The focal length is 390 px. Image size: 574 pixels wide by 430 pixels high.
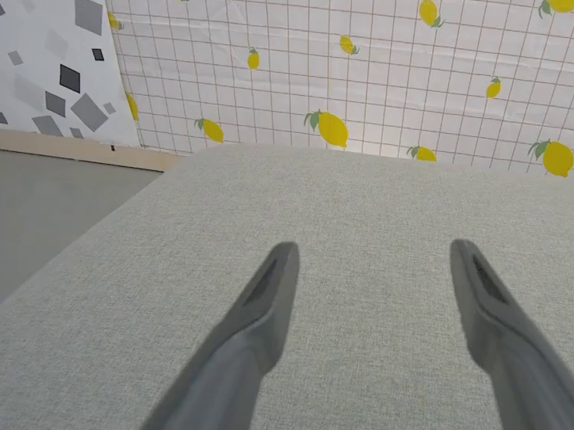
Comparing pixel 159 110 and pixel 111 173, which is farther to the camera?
pixel 111 173

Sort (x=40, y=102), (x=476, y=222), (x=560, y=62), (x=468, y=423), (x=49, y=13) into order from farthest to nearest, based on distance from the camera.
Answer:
1. (x=40, y=102)
2. (x=49, y=13)
3. (x=560, y=62)
4. (x=476, y=222)
5. (x=468, y=423)

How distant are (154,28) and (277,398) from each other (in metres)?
1.051

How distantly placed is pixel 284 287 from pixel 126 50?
1180 millimetres

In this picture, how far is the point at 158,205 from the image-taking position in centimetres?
44.3

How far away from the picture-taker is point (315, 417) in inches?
8.72

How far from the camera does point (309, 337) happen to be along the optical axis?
0.874 feet

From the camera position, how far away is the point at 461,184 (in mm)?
431

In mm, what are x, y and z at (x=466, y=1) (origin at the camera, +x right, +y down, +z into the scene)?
(385, -467, 795)

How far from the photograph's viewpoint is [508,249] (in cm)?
31.9

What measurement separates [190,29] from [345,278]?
92.3 cm

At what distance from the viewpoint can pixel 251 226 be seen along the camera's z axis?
385 mm

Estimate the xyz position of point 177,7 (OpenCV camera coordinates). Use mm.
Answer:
(-257, -501, 1007)

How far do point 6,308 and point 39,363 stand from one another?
0.246 feet

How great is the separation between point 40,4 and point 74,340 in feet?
3.708

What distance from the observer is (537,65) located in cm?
80.6

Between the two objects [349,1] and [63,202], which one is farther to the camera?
[63,202]

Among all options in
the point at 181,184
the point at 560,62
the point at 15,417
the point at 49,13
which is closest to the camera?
the point at 15,417

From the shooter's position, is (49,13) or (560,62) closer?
(560,62)

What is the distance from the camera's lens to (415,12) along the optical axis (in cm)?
84.0

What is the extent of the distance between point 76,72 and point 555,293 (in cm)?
128.9

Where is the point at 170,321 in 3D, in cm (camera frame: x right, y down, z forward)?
(-8.2, 7.6, 29.4)

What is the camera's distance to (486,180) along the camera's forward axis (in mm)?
445
